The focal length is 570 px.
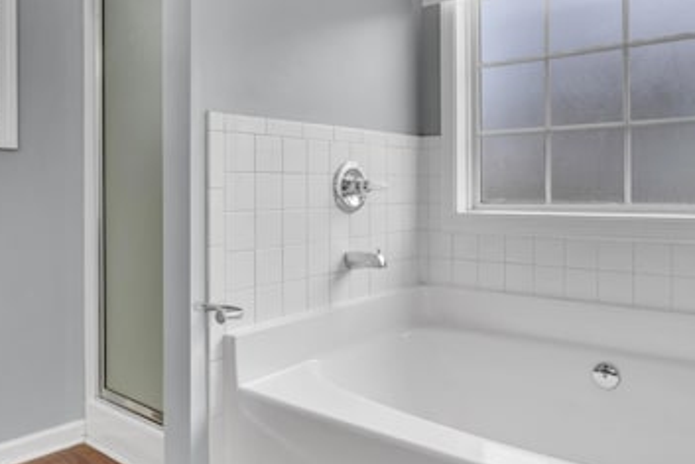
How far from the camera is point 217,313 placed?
155 cm

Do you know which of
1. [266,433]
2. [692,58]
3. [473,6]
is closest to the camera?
[266,433]

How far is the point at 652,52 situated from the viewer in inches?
76.0

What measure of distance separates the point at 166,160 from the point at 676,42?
5.58 ft

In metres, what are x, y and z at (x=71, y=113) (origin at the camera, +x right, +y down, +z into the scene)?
(-1.14, -0.50, 2.34)

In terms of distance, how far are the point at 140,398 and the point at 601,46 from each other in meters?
2.17

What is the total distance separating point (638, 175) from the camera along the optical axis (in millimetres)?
1984

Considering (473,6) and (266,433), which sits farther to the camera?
(473,6)

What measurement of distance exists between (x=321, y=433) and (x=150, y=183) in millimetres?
1253

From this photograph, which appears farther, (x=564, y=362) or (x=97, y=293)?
(x=97, y=293)

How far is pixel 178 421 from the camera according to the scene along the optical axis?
1.59 metres

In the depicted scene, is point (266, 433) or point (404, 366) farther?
point (404, 366)

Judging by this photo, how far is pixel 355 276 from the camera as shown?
2033 millimetres

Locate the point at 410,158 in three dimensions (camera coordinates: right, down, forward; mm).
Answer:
(259, -308, 2335)

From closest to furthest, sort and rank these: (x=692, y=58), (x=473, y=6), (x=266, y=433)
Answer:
(x=266, y=433), (x=692, y=58), (x=473, y=6)

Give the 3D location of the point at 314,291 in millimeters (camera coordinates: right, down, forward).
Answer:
(-109, 191, 1864)

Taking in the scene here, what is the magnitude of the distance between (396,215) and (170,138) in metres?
0.99

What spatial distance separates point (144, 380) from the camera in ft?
7.28

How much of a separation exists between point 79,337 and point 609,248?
6.89 feet

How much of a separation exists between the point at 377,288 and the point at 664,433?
100 cm

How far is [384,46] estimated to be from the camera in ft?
7.14

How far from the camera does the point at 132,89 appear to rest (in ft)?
7.27

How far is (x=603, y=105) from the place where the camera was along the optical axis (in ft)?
6.70
